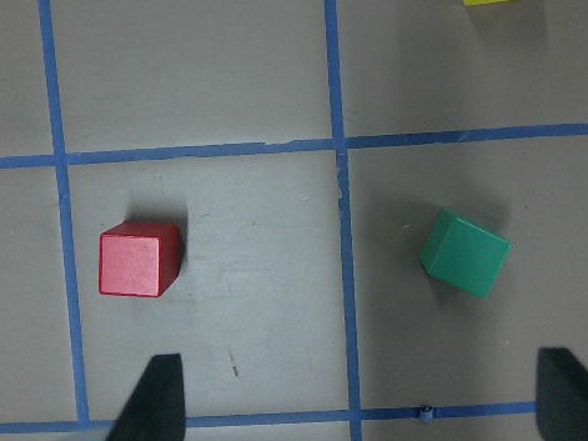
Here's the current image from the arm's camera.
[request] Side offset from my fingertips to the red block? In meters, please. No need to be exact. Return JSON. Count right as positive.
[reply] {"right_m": -0.15}
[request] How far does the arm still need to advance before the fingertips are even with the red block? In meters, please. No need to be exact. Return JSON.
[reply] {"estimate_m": 0.28}
